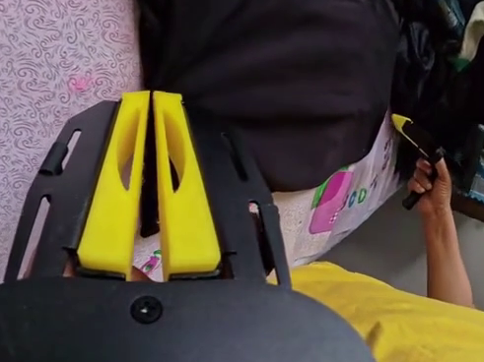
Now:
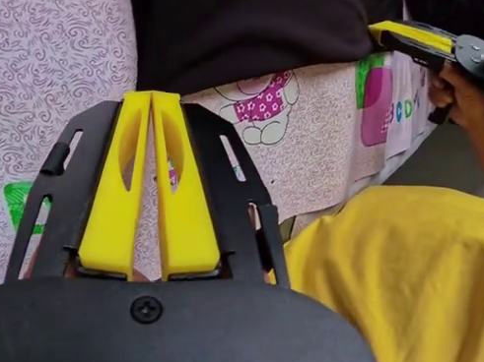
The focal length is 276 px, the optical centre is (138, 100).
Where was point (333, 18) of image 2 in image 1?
[311, 150]
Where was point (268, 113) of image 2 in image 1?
hidden
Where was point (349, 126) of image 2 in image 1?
[297, 230]
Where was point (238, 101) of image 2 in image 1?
hidden
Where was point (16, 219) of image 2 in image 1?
hidden
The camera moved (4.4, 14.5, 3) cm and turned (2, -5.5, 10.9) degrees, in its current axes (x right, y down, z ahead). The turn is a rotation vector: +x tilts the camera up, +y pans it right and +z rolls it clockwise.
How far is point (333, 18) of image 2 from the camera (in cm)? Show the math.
Same point in image 1: (311, 150)
Lens distortion: too large to triangulate
Depth: about 30.7 cm
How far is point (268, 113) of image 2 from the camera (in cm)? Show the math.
Same point in image 1: hidden, so can't triangulate
Depth: about 30.0 cm
